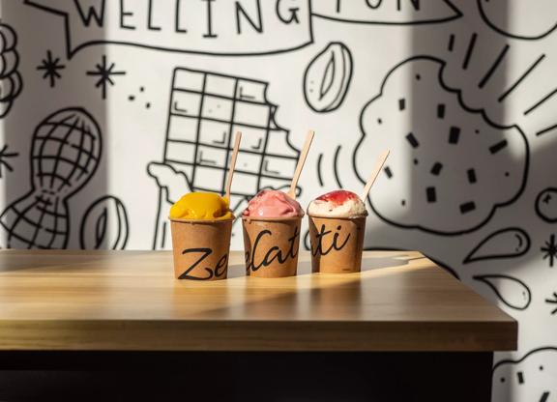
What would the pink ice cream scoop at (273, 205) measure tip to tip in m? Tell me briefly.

It's about 0.06 m long.

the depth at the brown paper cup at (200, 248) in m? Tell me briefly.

Roughly 1.20 m from the viewpoint.

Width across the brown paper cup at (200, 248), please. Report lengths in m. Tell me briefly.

0.07 m or so.

